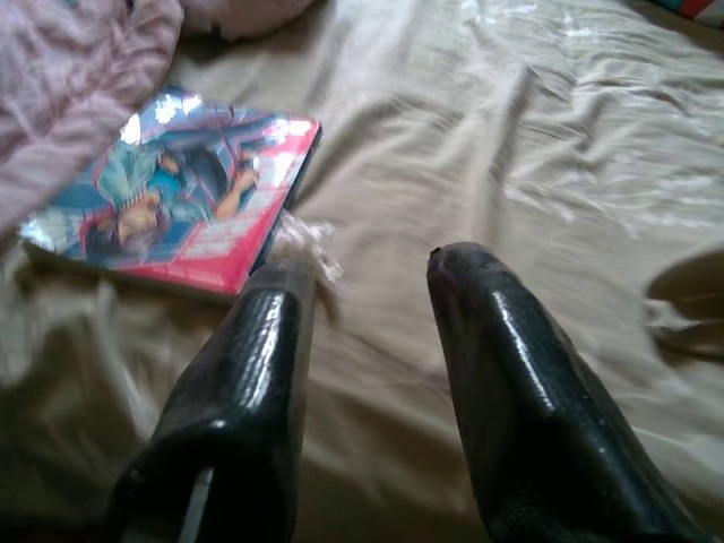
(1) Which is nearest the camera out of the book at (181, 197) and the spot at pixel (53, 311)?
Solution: Between the spot at pixel (53, 311) and the book at (181, 197), the nearer to the camera turns out to be the spot at pixel (53, 311).
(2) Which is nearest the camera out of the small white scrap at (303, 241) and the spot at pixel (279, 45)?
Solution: Between the spot at pixel (279, 45) and the small white scrap at (303, 241), the nearer to the camera turns out to be the small white scrap at (303, 241).
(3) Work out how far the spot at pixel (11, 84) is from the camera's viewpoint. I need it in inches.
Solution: The spot at pixel (11, 84) lies at roughly 14 inches from the camera.
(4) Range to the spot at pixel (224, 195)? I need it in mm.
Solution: Seen from the camera, the spot at pixel (224, 195) lies at a depth of 354 millimetres.
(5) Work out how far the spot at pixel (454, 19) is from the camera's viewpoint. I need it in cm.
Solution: The spot at pixel (454, 19) lies at roughly 64 centimetres from the camera.
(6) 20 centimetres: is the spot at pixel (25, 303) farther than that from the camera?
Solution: Yes
